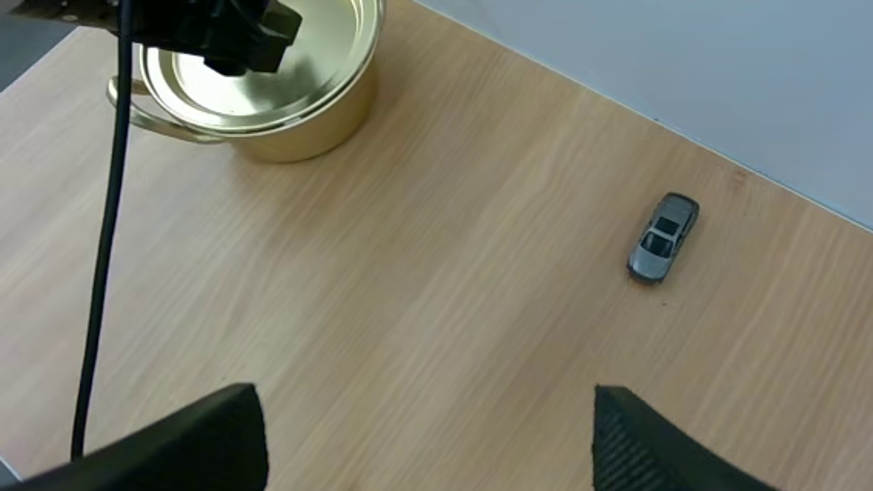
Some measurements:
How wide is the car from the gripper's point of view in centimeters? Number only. 2.5
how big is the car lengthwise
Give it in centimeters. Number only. 6.5
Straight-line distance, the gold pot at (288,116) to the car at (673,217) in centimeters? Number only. 26.1
